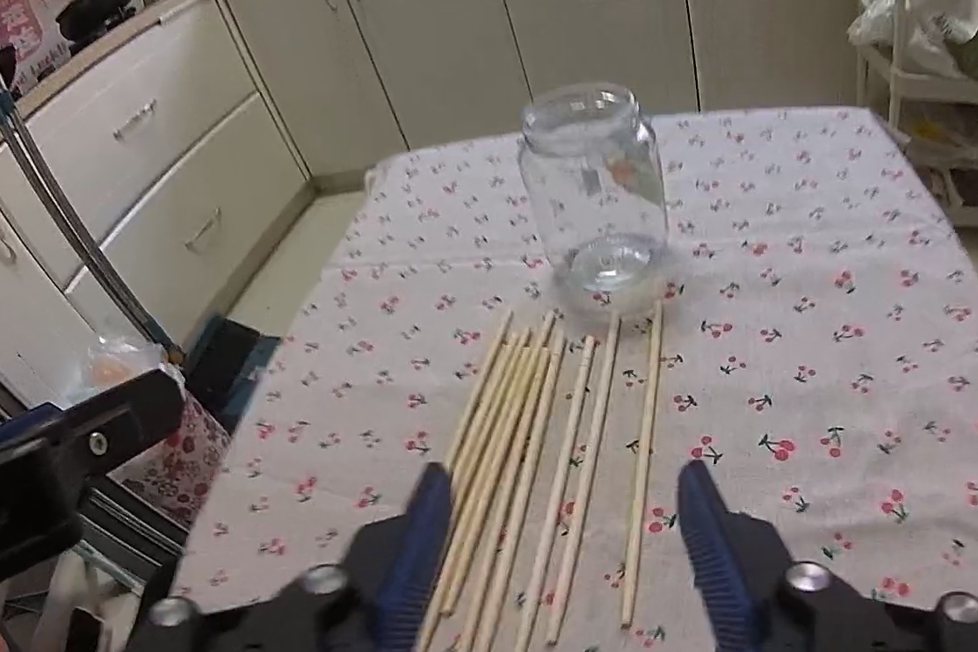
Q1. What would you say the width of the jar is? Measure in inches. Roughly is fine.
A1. Approximately 3 inches

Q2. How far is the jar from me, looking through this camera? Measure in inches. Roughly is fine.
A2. Approximately 11 inches

